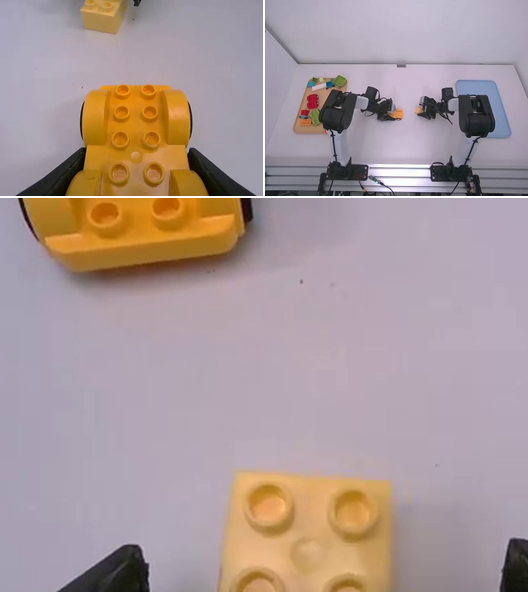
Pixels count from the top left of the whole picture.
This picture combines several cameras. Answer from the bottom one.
Query: How far is the fingertip position from the pale yellow brick located at column 304, row 587? In mm, please. No need to be exact.
Result: 6 mm
